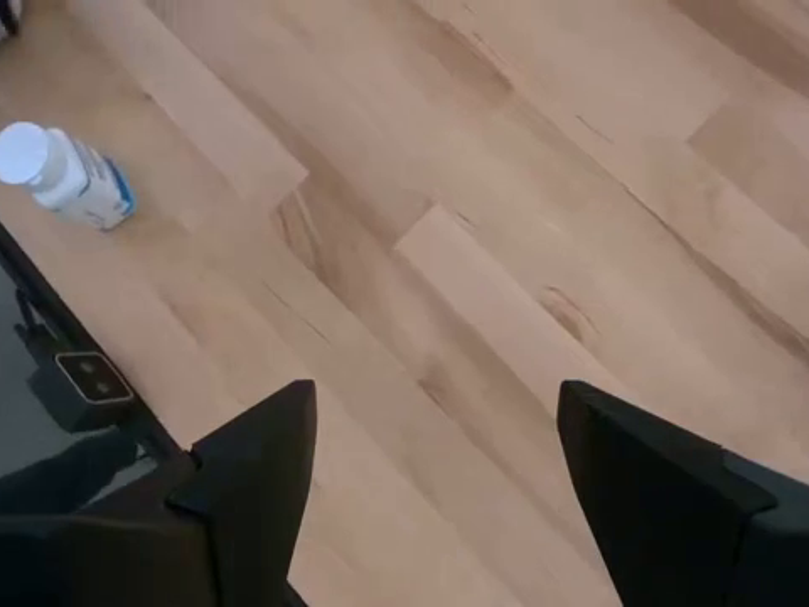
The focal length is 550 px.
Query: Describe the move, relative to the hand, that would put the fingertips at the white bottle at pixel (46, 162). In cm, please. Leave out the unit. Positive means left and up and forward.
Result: [21.8, 2.2, 23.7]
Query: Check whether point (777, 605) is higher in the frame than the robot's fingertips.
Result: no
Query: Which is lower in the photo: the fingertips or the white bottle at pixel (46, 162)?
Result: the fingertips
